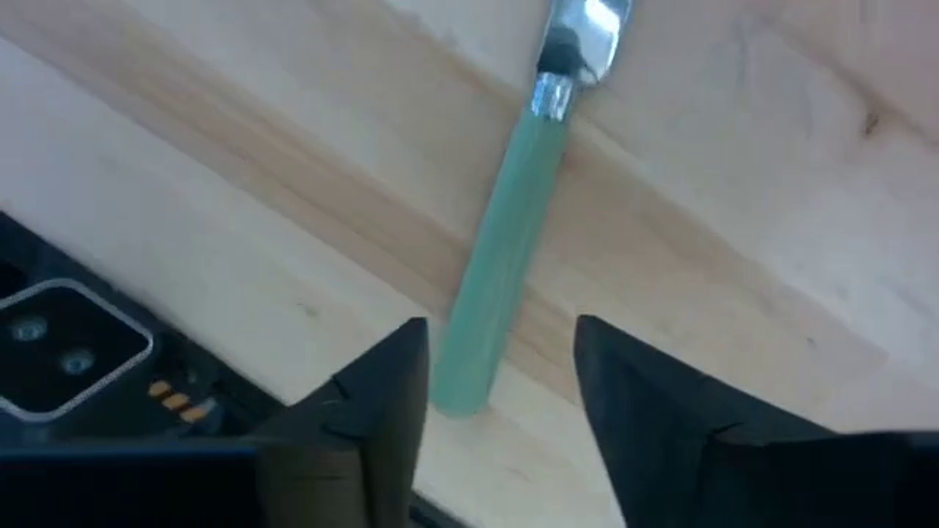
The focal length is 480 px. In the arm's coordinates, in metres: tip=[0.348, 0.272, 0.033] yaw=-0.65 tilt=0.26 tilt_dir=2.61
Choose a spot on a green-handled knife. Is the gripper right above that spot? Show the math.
Green-handled knife: pixel (589, 21)
Spot straight below the gripper: (534, 279)
Error right in the picture: about 0.009 m
Error up in the picture: about 0.069 m
Picture right, in the arm's axes = (cos(yaw), sin(yaw)) = (cos(-0.65), sin(-0.65)) = (0.796, -0.605)
Picture up, in the arm's axes = (-sin(yaw), cos(yaw)) = (0.605, 0.796)
Move = error right * picture right + error up * picture up = 0.009 * (0.796, -0.605) + 0.069 * (0.605, 0.796) = (0.049, 0.049) m
Target = tip + move = (0.348, 0.272) + (0.049, 0.049) = (0.397, 0.321) m
Length of the move = sqrt(0.049^2 + 0.049^2) = 0.069 m
Lined up (within 0.02 m)? 0.069 >= 0.02, so no
